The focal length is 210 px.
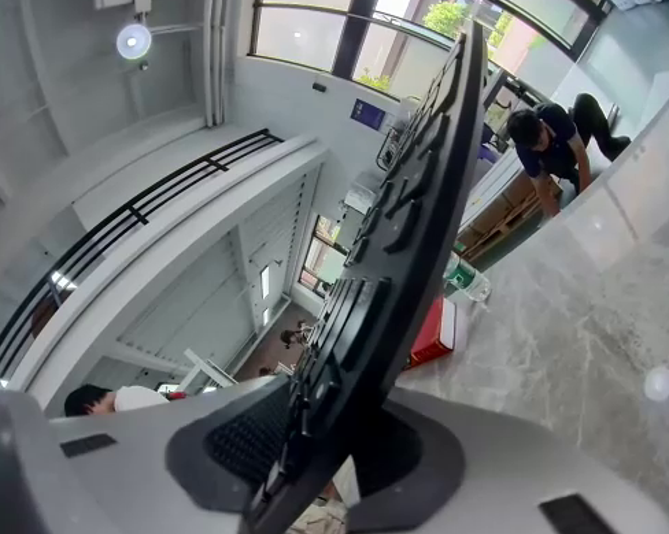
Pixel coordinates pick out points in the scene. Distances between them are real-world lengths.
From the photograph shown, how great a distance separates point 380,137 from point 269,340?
198.49 inches

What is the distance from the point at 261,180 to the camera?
97.87 inches

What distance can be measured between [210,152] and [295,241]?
2749 millimetres

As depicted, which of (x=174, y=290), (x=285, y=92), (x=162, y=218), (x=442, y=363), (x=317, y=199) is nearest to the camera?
(x=442, y=363)

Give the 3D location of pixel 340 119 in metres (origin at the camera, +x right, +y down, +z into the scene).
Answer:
(0.126, -2.232, 2.819)

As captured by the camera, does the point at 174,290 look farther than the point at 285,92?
No

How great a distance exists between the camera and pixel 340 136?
3000 millimetres

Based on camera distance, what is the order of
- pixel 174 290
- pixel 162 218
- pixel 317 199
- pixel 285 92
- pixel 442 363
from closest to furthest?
pixel 442 363, pixel 162 218, pixel 174 290, pixel 285 92, pixel 317 199

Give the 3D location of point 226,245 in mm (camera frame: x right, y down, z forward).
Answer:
(-1626, -339, 2909)

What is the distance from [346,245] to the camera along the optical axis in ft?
13.185

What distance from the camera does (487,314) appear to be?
1.495 ft

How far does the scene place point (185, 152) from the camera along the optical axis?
269.6 centimetres

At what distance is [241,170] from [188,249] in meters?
1.249

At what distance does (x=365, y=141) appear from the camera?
2870 mm

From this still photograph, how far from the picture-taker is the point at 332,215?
165.16 inches

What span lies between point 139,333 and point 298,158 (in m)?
3.332

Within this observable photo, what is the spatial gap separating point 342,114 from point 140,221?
10.211 feet

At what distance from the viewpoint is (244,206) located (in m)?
2.264

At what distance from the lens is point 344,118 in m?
2.774

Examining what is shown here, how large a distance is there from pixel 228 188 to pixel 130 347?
7.889 feet

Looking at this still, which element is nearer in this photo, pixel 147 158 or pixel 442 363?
pixel 442 363

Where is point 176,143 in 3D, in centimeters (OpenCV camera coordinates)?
(-266.5, -220.1, 272.8)
